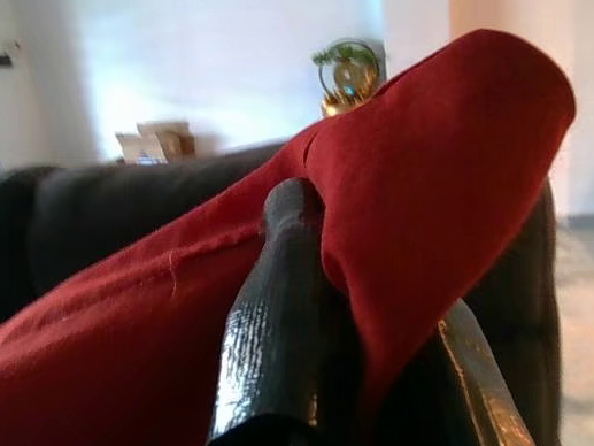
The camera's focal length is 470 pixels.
Query: From where this photo was taken, how far away is the surface at (x=115, y=307)? I need it in cm. Tell me briefly.
Result: It's roughly 8.5 cm from the lens.
Query: how far apart the surface at (x=200, y=298) and the surface at (x=189, y=253)
I need it in cm. Tell me briefly.
Result: Somewhere around 1.5 cm.
Query: Estimate how far from the lens the surface at (x=200, y=298) is. I need it in cm. Tell me briefly.
Result: The camera is 8.4 cm from the surface at (x=200, y=298).
Query: Which is nearer in depth, the surface at (x=257, y=276) or the surface at (x=189, y=253)? Tell me briefly.
Result: The surface at (x=257, y=276) is closest.
Query: how far away is the surface at (x=470, y=39) from the camera in this shot
I need it in cm. Tell me briefly.
Result: About 7.1 cm.
Query: How far off is the surface at (x=146, y=332) from whoever took this picture? I need it in cm. Tell me briefly.
Result: 7.8 cm.
Query: how far away is the surface at (x=467, y=87) from the camera in this shot
I need it in cm. Tell me briefly.
Result: It's 6.5 cm away.
